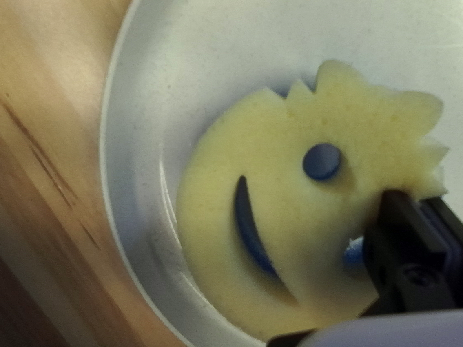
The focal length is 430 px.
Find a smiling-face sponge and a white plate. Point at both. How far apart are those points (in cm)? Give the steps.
Smiling-face sponge: at (284, 209), depth: about 15.5 cm
White plate: at (169, 152), depth: about 19.3 cm
Gap across the image: about 5.4 cm
Depth gap = 19.3 - 15.5 = 3.8 cm
Distance = sqrt(gap across the image^2 + depth gap^2) = sqrt(5.4^2 + 3.8^2) = 6.6 cm
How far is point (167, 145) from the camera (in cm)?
19.2
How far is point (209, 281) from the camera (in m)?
0.165
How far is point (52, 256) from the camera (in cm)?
21.3
